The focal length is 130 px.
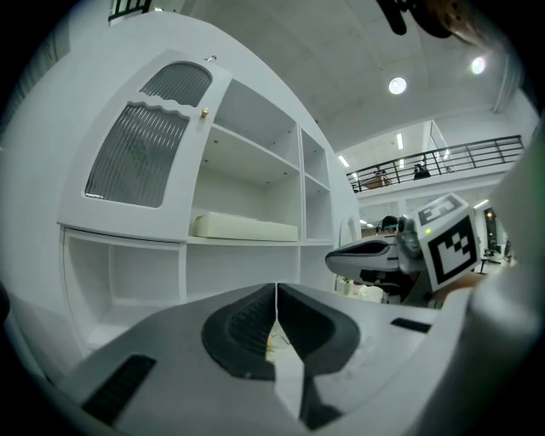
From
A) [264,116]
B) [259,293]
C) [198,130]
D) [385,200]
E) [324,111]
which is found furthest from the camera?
[324,111]

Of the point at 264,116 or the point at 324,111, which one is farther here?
the point at 324,111

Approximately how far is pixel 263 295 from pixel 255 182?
633mm

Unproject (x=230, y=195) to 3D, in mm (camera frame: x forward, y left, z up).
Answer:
(572, 199, 103)

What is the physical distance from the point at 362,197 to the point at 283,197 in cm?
416.0

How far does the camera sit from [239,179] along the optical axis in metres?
0.61

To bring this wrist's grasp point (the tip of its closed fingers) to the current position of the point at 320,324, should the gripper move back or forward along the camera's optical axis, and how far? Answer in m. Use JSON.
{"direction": "back", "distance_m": 0.053}

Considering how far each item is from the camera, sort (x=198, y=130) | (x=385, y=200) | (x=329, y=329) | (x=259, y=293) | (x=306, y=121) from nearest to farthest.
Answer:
1. (x=329, y=329)
2. (x=259, y=293)
3. (x=198, y=130)
4. (x=306, y=121)
5. (x=385, y=200)

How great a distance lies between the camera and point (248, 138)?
66.4 cm

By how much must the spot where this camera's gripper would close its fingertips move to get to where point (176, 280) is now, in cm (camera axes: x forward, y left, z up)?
(11.0, 21.5, -8.1)

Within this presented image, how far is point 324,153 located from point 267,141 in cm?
38.3

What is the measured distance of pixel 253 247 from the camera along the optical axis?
0.62 m

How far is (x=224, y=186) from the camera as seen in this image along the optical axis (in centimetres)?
55.6

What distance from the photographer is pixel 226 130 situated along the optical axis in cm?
32.6

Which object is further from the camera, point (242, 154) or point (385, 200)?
point (385, 200)

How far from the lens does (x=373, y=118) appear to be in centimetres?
305.0

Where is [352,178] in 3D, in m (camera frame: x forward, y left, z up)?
(4.156, -2.911, 1.444)

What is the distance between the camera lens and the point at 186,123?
245 mm

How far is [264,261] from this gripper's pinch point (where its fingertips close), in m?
0.57

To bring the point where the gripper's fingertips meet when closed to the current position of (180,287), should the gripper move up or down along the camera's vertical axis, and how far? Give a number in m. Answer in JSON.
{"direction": "down", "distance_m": 0.094}

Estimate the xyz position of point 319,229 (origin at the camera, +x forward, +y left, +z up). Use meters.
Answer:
(0.749, -0.280, -0.072)

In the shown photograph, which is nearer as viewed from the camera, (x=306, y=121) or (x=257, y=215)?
(x=257, y=215)

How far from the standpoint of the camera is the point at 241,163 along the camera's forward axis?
1.602 ft

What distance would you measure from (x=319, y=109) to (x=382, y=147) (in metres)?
2.66

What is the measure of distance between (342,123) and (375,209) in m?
3.23

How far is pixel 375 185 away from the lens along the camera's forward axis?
369.0 cm

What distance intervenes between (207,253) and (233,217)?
0.910 ft
